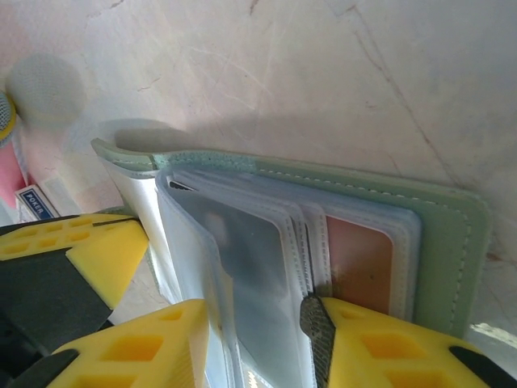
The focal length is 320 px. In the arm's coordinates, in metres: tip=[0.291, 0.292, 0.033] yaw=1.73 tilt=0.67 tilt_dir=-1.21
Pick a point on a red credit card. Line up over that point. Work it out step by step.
Red credit card: at (363, 259)
Spot straight below the gripper: (271, 301)
Offset right in the picture: about 0.021 m
Offset up in the picture: about 0.026 m
Picture right, in the arm's axes = (cos(yaw), sin(yaw)) = (cos(1.73), sin(1.73)) = (-0.159, 0.987)
Picture up, in the arm's axes = (-sin(yaw), cos(yaw)) = (-0.987, -0.159)
Move = offset right * picture right + offset up * picture up = 0.021 * (-0.159, 0.987) + 0.026 * (-0.987, -0.159) = (-0.029, 0.017) m
New position = tip + move = (0.291, 0.292) + (-0.029, 0.017) = (0.262, 0.309) m
Distance to move = sqrt((-0.029)^2 + 0.017^2) = 0.034 m
Lined up to begin with (within 0.02 m)? 0.034 >= 0.02, so no
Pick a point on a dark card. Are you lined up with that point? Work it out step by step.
Dark card: at (250, 242)
Spot straight below the gripper: (271, 301)
Offset right in the picture: about -0.008 m
Offset up in the picture: about 0.020 m
Picture right, in the arm's axes = (cos(yaw), sin(yaw)) = (cos(1.73), sin(1.73)) = (-0.159, 0.987)
Picture up, in the arm's axes = (-sin(yaw), cos(yaw)) = (-0.987, -0.159)
Move = offset right * picture right + offset up * picture up = -0.008 * (-0.159, 0.987) + 0.020 * (-0.987, -0.159) = (-0.018, -0.011) m
New position = tip + move = (0.291, 0.292) + (-0.018, -0.011) = (0.273, 0.281) m
Distance to move = sqrt((-0.018)^2 + (-0.011)^2) = 0.021 m
Lined up (within 0.02 m)? 0.021 >= 0.02, so no
